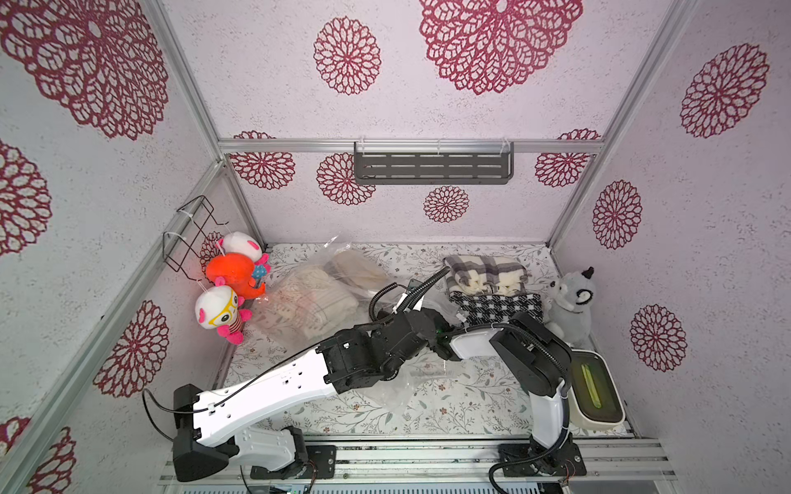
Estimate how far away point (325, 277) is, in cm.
103.5
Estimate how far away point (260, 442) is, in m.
0.544
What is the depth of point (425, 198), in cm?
112.2
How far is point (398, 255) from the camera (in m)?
1.207
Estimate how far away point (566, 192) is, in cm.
110.2
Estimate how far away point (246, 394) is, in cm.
41.4
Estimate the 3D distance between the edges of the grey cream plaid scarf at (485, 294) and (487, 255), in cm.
15.6
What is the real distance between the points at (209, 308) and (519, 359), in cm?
75.6
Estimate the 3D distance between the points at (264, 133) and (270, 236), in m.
0.435
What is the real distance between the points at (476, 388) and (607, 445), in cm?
34.4
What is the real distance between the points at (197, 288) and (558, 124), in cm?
110.7
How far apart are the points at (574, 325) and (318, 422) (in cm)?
78.1
